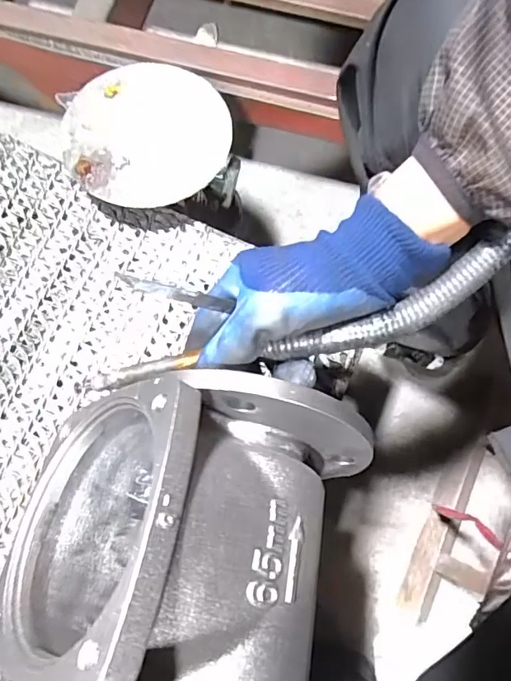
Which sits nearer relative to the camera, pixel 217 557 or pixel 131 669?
pixel 131 669

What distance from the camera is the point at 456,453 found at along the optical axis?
64.1cm

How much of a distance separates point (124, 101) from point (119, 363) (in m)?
0.27

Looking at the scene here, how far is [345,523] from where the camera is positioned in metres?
0.62

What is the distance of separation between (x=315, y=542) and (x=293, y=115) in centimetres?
53.3

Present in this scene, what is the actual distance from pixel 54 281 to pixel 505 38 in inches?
16.73

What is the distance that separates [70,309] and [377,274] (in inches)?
13.05

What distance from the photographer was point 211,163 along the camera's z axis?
48.3 cm

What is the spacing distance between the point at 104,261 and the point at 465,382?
1.553 feet

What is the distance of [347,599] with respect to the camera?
0.59 meters

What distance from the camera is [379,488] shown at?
0.63 metres

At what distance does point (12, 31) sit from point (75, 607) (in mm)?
727

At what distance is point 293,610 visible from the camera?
0.27 m

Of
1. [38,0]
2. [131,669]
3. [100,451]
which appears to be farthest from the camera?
[38,0]

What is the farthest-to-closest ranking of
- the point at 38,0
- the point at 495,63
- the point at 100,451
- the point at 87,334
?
the point at 38,0, the point at 87,334, the point at 100,451, the point at 495,63

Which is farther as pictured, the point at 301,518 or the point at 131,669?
the point at 301,518

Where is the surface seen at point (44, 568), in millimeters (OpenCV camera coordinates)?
(-132, 143, 307)

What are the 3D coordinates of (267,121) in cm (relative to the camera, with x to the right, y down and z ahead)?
(1.6, -29.1, 65.0)

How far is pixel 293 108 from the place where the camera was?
62.3 centimetres

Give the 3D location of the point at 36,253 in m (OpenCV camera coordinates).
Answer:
(-0.225, -0.089, 0.502)

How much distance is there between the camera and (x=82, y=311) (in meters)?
0.49

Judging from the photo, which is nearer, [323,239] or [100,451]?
[323,239]

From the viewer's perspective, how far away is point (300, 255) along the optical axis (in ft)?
0.94
